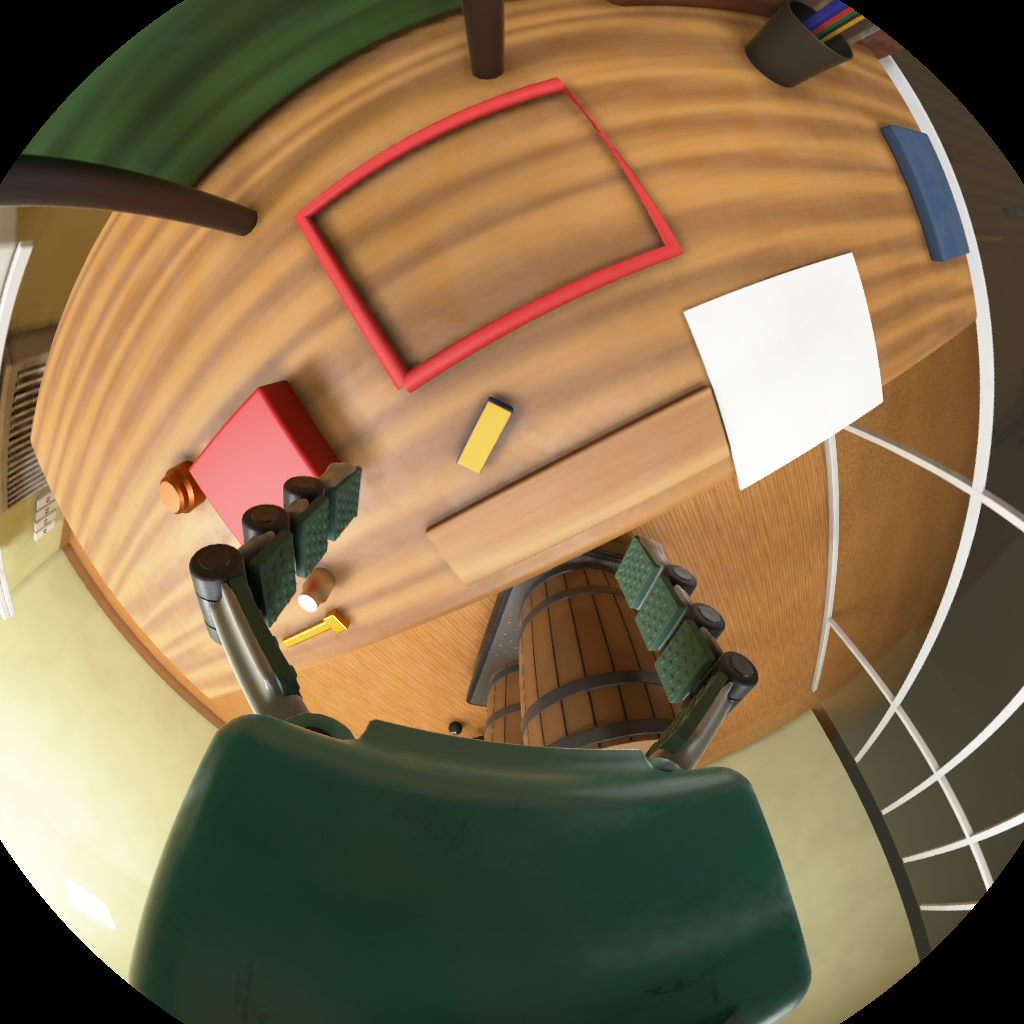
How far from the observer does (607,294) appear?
0.242m

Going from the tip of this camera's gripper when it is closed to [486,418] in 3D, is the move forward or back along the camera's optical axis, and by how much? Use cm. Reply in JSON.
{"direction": "forward", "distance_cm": 12.1}

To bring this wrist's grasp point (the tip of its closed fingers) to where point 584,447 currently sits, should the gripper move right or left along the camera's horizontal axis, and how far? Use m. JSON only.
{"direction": "right", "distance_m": 0.065}

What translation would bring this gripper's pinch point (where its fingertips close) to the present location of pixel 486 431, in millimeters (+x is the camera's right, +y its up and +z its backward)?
(-13, 67, -126)

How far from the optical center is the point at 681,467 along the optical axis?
0.294 m

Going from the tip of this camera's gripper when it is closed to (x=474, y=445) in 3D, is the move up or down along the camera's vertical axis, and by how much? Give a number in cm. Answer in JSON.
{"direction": "up", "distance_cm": 5.7}

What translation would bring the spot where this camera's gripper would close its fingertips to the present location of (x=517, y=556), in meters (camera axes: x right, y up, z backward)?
(0.011, -0.035, -0.181)

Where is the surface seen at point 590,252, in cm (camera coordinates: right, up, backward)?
(6.0, 19.8, -22.7)

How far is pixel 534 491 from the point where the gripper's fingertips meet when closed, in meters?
0.157

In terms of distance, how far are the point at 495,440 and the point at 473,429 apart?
19mm

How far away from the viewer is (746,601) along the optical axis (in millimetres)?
1360

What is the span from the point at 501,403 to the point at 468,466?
5.6 cm

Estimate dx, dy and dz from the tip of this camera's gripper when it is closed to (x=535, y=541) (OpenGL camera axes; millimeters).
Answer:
(27, -21, -174)

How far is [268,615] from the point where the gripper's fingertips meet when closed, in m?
0.093

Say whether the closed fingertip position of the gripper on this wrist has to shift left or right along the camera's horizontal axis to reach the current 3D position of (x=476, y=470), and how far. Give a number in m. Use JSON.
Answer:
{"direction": "left", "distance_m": 0.022}

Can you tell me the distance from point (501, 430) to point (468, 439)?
0.028 meters

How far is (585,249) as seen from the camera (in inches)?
8.91

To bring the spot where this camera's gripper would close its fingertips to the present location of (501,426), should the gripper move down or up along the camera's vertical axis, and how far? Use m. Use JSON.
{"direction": "up", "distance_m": 0.070}

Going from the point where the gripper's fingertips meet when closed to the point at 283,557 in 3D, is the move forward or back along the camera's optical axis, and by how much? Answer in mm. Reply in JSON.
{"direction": "back", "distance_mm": 66}

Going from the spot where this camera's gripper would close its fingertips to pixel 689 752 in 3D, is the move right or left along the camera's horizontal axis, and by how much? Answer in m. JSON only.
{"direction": "right", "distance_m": 0.046}
